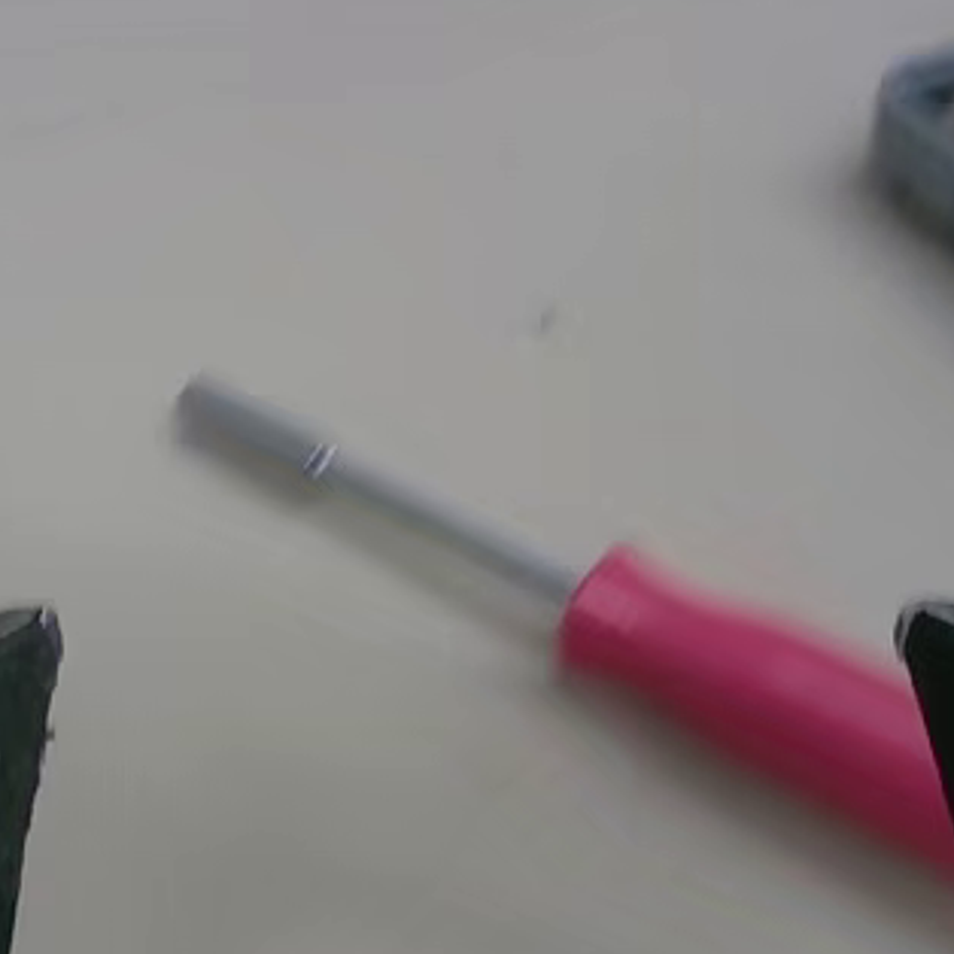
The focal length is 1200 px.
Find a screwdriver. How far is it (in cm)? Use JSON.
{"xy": [812, 715], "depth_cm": 16.6}
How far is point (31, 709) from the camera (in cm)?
9.1
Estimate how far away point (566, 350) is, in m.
0.22
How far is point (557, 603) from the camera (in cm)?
18.6
